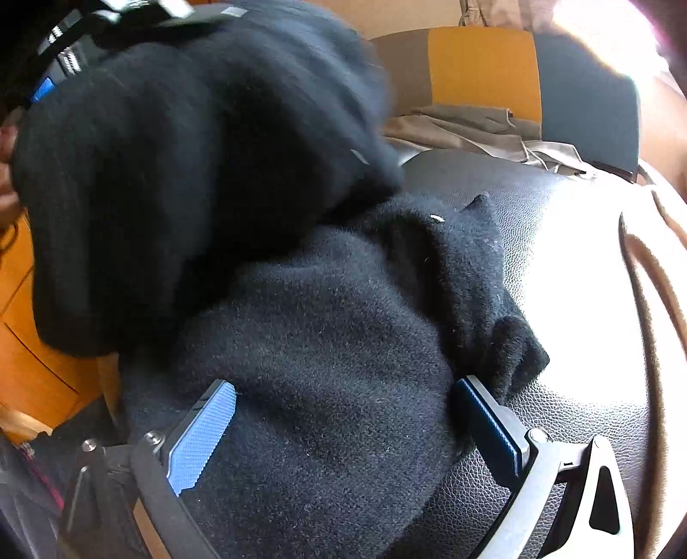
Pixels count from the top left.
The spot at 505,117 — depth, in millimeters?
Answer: 481 mm.
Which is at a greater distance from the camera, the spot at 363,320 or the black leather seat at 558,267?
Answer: The black leather seat at 558,267.
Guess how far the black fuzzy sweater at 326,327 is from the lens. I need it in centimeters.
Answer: 10.5 cm.
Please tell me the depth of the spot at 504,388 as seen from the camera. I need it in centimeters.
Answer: 9.1 cm.
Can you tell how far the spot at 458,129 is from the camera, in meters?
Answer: 0.578 m.
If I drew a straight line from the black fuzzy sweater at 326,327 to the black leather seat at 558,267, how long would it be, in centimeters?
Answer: 17.5 cm.
